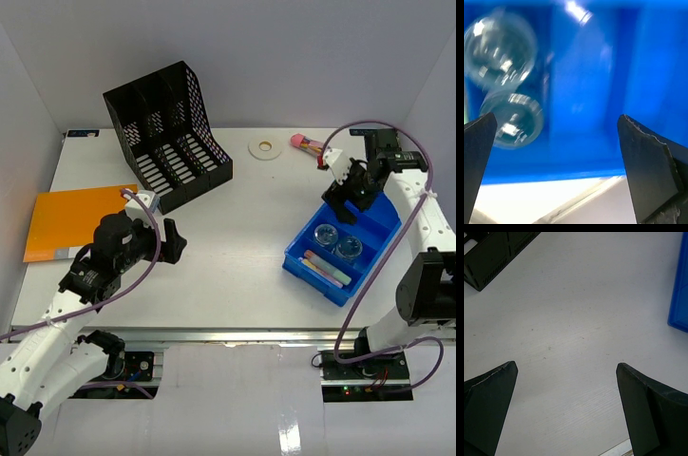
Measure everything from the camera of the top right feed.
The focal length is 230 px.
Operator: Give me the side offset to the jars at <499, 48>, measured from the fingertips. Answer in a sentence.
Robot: The off-center distance of the jars at <499, 48> from the gripper centerline is 52 millimeters left.
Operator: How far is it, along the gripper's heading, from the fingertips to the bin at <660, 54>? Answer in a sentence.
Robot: Measured along the approach axis, the fingertips are short of the bin at <660, 54> by 148 millimeters.
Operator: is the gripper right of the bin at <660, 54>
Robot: No
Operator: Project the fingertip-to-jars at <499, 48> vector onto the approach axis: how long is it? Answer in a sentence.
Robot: Along the gripper's pointing direction, the jars at <499, 48> lie ahead of the fingertips by 73 millimeters.
